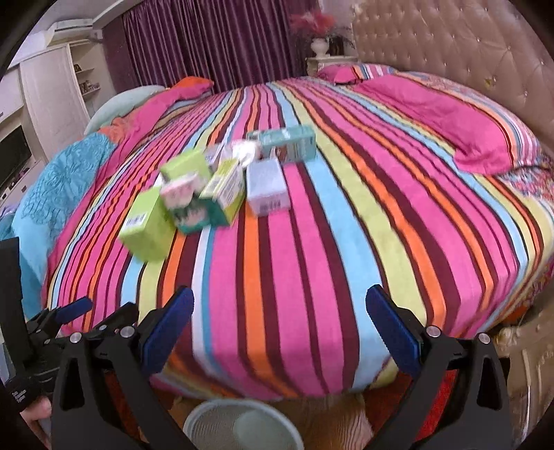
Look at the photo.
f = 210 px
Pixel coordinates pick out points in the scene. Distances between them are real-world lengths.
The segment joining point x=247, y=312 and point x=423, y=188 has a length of 27.4 cm.
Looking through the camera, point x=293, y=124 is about 47.7 cm away.
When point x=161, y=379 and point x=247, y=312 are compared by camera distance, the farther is point x=161, y=379.
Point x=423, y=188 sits 24.8 cm from the camera.
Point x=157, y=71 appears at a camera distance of 194.5 cm.
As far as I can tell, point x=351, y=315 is 16.5 cm from the camera.
